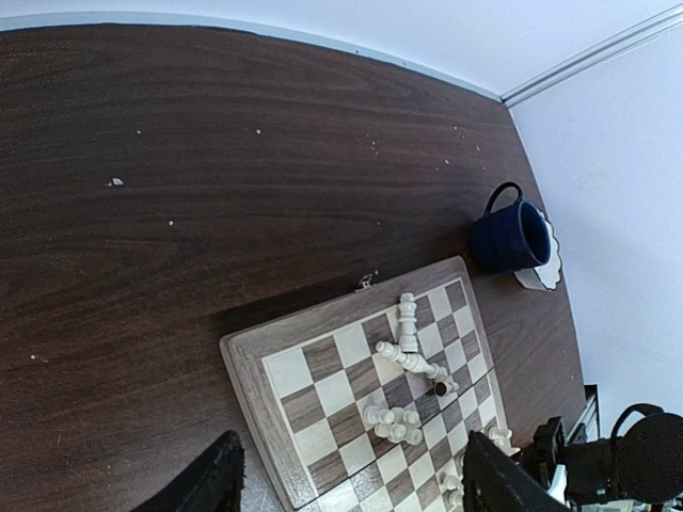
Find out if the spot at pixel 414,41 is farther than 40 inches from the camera No.
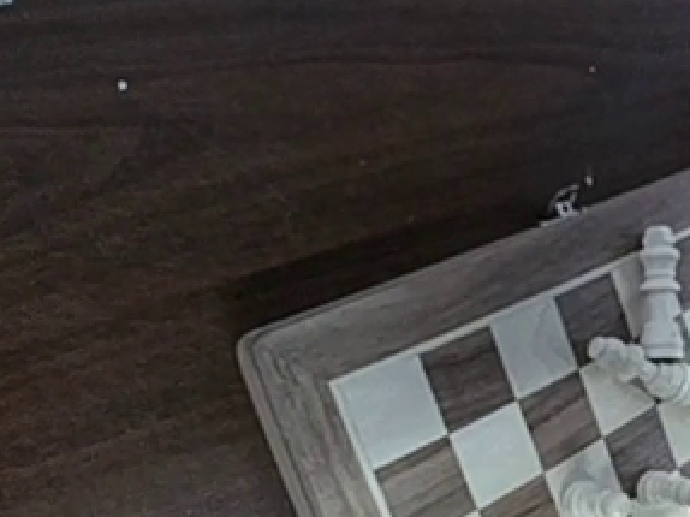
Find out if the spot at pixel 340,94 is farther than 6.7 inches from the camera Yes.
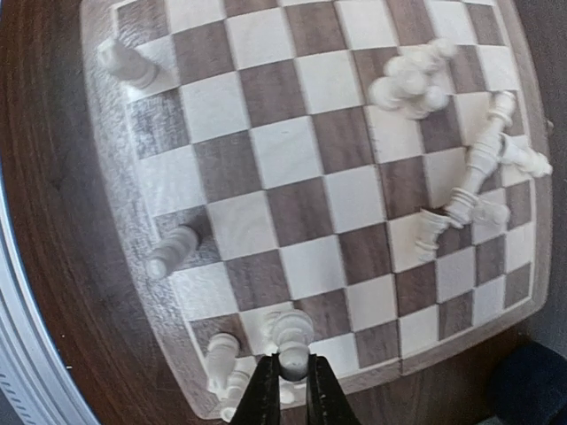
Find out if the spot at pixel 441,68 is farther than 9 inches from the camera No.
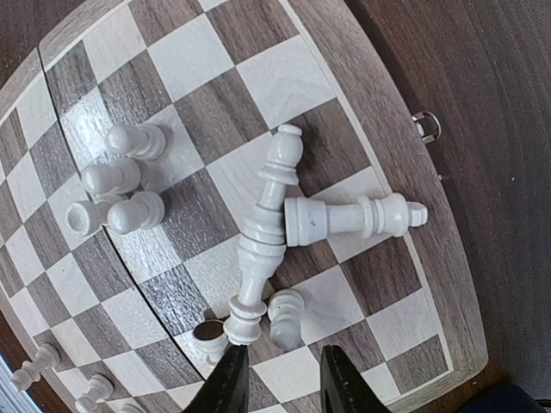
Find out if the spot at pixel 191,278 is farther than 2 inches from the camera Yes.
